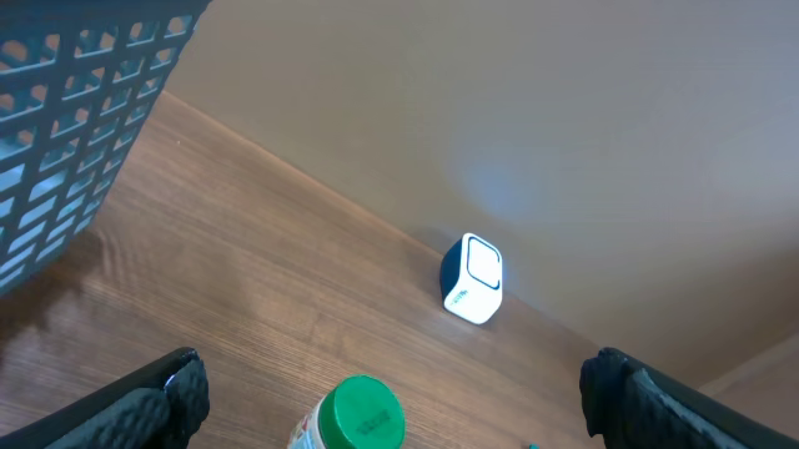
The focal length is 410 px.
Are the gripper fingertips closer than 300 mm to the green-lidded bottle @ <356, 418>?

yes

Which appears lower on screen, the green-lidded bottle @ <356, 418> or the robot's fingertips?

the green-lidded bottle @ <356, 418>

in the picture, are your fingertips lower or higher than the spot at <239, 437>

higher

